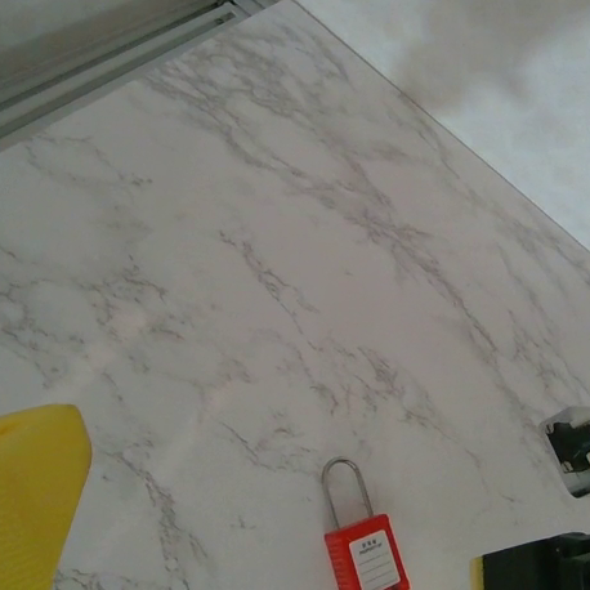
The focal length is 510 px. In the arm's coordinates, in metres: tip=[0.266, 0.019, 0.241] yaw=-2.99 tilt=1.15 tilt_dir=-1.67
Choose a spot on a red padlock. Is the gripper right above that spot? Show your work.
Red padlock: pixel (366, 561)
Where the gripper would land: (135, 537)
Offset right in the picture ≈ 0.131 m
Offset up in the picture ≈ -0.006 m
Picture right, in the arm's axes = (cos(yaw), sin(yaw)) = (cos(-2.99), sin(-2.99)) = (-0.989, -0.151)
Picture up, in the arm's axes = (-sin(yaw), cos(yaw)) = (0.151, -0.989)
Move = offset right × picture right + offset up × picture up = 0.131 × (-0.989, -0.151) + (-0.006) × (0.151, -0.989) = (-0.130, -0.014) m
New position = tip + move = (0.266, 0.019) + (-0.130, -0.014) = (0.136, 0.005) m
Length of the move = √((-0.130)² + (-0.014)²) = 0.131 m
Lined up (within 0.02 m)? 0.131 ≥ 0.02, so no
